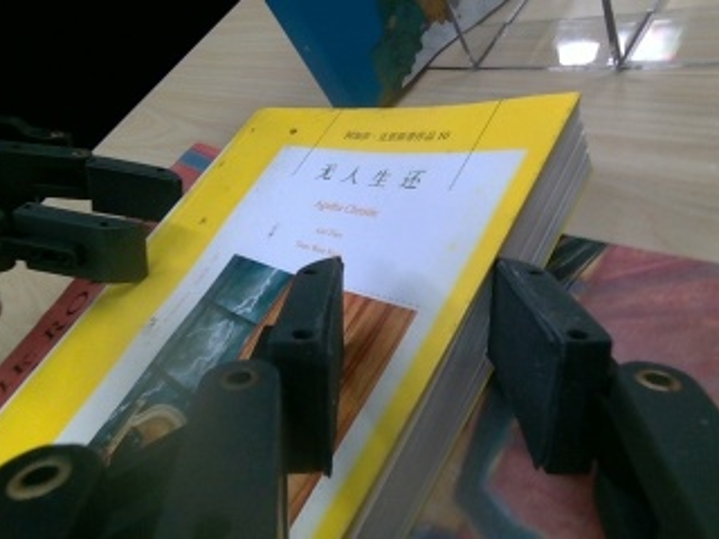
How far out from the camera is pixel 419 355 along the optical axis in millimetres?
90

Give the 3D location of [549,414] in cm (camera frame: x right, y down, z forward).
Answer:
(2.8, 2.2, 7.2)

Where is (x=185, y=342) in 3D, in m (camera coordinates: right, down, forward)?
(-0.052, 0.022, 0.146)

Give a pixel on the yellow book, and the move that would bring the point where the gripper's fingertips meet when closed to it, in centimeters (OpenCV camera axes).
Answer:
(383, 192), offset (-0.6, -2.8, 2.3)

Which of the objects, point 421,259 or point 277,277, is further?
point 277,277

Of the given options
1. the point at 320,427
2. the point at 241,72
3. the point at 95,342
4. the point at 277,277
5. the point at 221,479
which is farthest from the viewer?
the point at 241,72

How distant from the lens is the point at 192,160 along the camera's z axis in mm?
235

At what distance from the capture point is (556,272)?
101 millimetres

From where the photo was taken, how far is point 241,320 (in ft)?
0.43

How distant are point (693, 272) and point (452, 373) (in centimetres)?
5.9

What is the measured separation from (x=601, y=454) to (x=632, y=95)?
0.20 metres

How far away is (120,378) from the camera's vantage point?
149 millimetres

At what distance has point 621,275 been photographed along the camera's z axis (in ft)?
0.36

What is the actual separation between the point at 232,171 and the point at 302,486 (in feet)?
0.45

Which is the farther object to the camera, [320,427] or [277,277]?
[277,277]

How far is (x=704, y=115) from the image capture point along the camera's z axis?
19.1 centimetres

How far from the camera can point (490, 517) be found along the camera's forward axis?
9.8 centimetres

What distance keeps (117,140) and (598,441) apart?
1.640 ft
